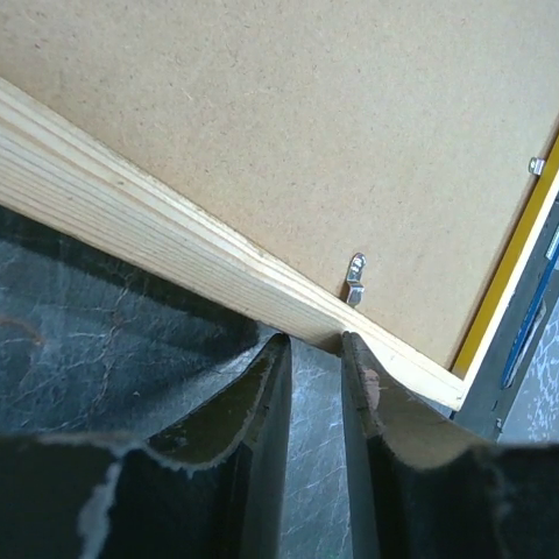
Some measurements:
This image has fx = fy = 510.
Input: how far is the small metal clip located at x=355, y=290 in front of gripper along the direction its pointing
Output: 2.2 cm
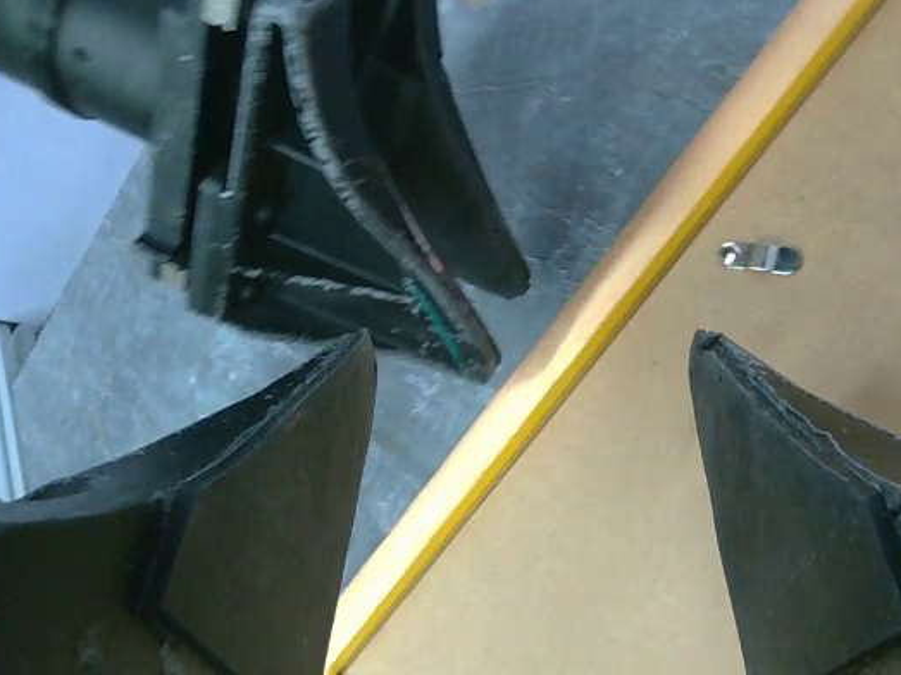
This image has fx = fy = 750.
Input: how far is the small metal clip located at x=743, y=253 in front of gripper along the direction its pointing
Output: 5.3 cm
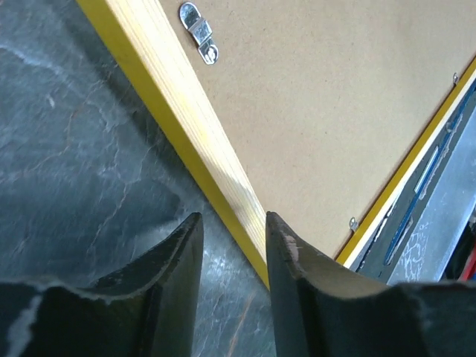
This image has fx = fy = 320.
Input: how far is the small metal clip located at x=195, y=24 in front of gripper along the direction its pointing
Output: 3.4 cm
